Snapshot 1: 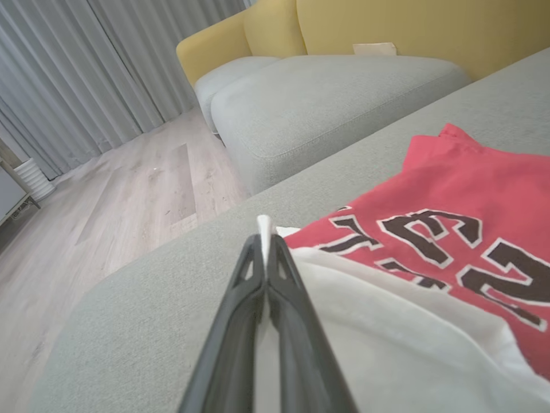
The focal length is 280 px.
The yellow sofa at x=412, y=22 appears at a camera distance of 31 inches.
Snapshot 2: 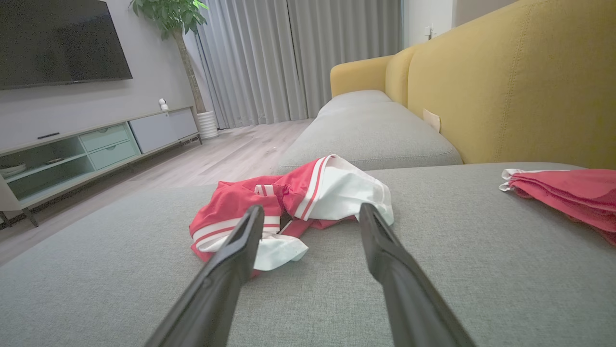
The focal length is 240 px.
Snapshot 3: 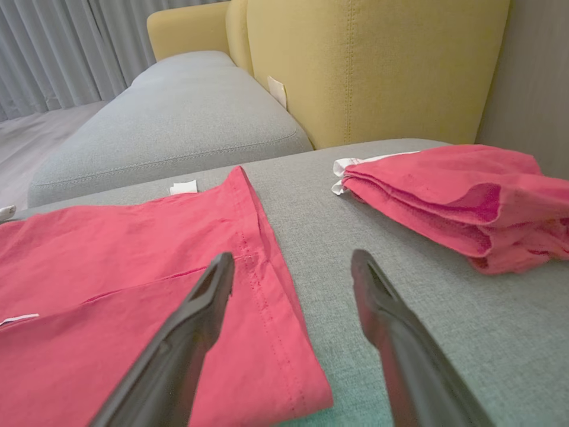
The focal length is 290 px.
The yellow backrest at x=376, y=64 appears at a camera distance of 18 inches.
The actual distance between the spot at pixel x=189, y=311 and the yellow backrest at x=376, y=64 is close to 20 inches.
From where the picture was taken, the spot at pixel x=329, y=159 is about 14 inches away.
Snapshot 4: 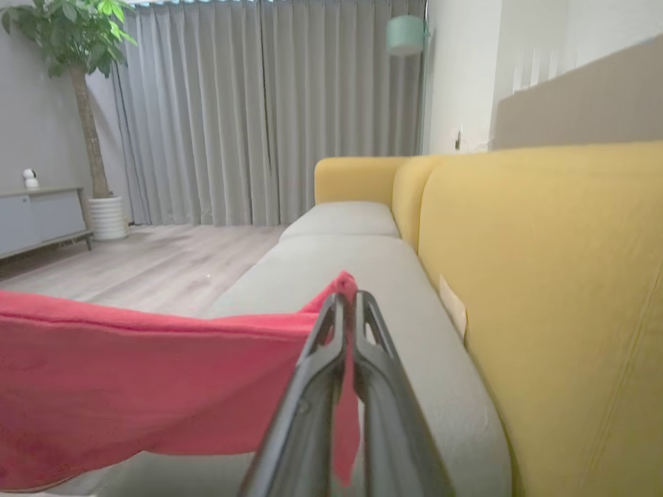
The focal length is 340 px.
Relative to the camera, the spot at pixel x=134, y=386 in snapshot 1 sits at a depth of 9 inches.
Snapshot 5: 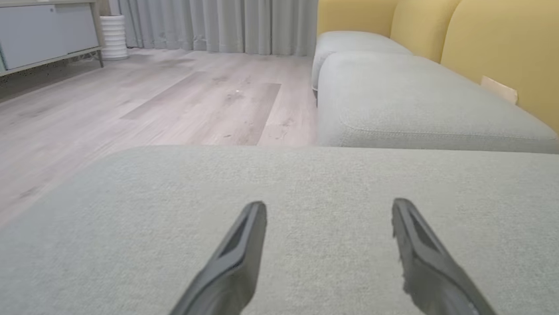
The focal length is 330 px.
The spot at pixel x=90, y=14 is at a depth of 107 inches.
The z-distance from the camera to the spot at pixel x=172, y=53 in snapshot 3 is 97 inches.
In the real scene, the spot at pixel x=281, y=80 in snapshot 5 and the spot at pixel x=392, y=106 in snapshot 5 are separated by 77 inches, point to point.
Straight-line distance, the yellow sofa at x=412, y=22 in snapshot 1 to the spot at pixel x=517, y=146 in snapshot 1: 28 inches.
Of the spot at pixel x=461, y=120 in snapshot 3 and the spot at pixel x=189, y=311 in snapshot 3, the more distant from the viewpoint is the spot at pixel x=461, y=120 in snapshot 3.
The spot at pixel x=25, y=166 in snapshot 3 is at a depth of 66 inches.
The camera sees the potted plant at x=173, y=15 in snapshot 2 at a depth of 110 inches.
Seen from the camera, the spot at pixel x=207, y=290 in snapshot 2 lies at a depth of 3 inches.
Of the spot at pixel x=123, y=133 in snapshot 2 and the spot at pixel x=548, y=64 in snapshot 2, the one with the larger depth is the spot at pixel x=123, y=133 in snapshot 2.
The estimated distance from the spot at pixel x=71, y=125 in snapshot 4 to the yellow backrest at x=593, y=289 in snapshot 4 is 148 inches.
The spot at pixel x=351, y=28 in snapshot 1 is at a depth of 42 inches.
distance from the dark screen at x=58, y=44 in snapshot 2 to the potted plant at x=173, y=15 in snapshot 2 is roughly 57 inches
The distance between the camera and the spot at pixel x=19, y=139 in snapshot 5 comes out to 60 inches.
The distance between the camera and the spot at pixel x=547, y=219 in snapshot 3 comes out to 7 inches.
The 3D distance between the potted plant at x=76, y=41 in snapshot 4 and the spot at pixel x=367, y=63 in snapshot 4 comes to 92 inches.
